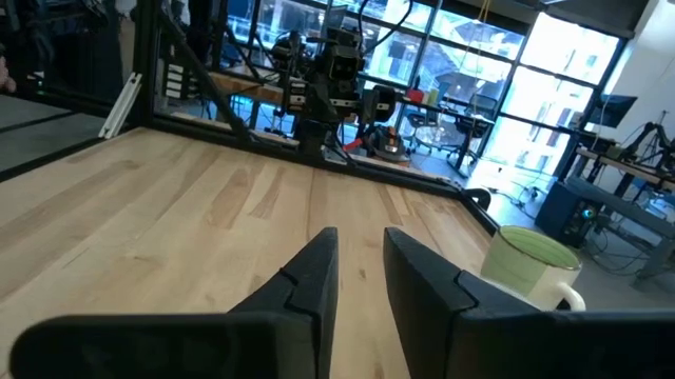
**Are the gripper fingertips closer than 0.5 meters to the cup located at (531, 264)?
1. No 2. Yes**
2

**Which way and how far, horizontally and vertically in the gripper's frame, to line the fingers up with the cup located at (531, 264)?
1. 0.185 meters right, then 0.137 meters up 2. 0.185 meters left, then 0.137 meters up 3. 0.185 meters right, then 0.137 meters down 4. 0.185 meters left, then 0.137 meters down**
3

